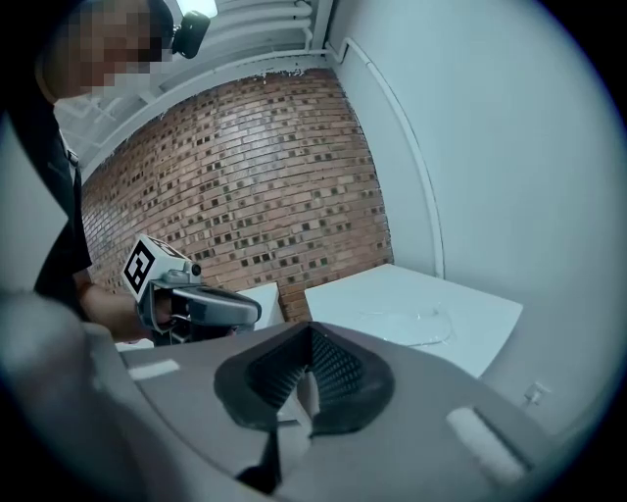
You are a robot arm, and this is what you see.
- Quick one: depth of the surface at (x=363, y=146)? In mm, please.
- 912 millimetres from the camera.
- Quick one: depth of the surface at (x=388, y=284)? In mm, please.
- 685 millimetres from the camera.
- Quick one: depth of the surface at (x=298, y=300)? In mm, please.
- 964 millimetres from the camera.
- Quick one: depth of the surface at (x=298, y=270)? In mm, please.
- 942 millimetres from the camera.
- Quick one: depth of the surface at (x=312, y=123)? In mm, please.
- 850 millimetres from the camera.
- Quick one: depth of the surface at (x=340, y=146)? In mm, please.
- 892 millimetres from the camera.
